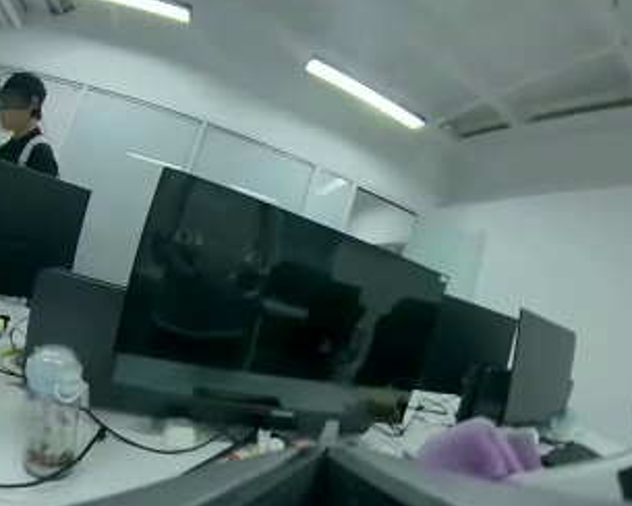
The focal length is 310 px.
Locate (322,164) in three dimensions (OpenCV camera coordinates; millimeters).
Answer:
(68, -965, 3392)

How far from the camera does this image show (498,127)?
357.5 centimetres

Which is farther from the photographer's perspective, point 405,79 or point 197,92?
point 405,79

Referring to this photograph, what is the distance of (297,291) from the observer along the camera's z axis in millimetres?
547

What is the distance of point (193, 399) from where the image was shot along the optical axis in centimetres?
47.3

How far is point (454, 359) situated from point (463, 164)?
3.46 metres

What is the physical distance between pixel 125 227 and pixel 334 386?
2.77 metres

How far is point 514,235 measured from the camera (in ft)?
9.45

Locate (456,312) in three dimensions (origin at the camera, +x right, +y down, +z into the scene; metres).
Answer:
(0.549, 0.221, 1.138)

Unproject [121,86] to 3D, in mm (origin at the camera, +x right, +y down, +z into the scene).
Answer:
(-1872, -1671, 2631)

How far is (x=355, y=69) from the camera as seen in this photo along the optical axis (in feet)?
10.75

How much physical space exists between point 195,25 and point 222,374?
3.73 m

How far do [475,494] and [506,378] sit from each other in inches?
48.12

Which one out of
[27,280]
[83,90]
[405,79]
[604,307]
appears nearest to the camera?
[27,280]

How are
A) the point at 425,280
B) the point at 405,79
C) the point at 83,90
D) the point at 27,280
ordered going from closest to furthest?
1. the point at 425,280
2. the point at 27,280
3. the point at 83,90
4. the point at 405,79

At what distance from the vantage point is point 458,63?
275.2 centimetres

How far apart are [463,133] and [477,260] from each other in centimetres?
201.5

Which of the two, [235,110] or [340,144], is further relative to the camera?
[340,144]

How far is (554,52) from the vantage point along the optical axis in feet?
7.14

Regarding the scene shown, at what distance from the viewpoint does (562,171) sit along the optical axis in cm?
265.8

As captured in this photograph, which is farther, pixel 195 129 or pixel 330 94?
pixel 330 94

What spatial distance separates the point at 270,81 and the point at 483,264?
2964mm

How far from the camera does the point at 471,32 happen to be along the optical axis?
2364mm
